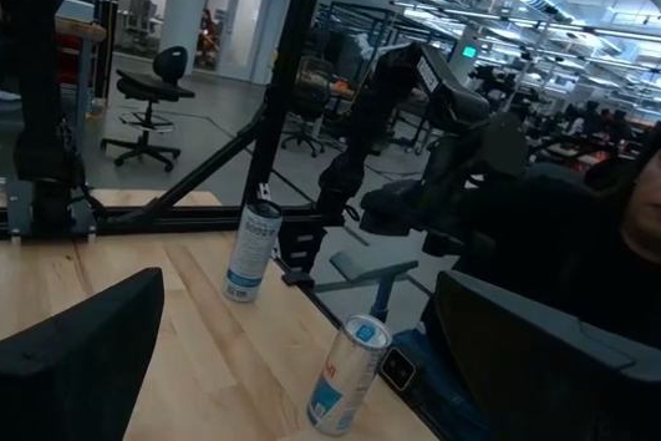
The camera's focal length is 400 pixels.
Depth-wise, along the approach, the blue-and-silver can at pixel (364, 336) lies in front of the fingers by 249 millimetres.
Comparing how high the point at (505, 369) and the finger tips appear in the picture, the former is lower.
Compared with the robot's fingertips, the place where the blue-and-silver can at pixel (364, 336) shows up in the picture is lower.
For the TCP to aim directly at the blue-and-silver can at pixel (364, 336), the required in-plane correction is 81 millimetres to the right and 196 millimetres down.
